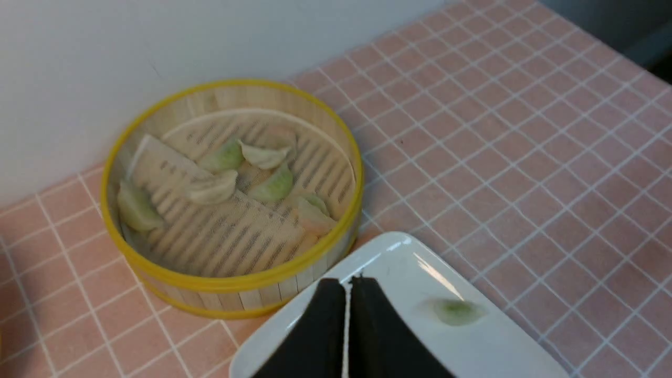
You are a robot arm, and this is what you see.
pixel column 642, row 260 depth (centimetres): 50.4
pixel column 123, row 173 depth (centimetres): 48.4
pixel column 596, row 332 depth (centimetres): 45.5
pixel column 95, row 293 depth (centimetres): 46.1
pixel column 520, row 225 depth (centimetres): 52.8
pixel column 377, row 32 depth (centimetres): 70.7
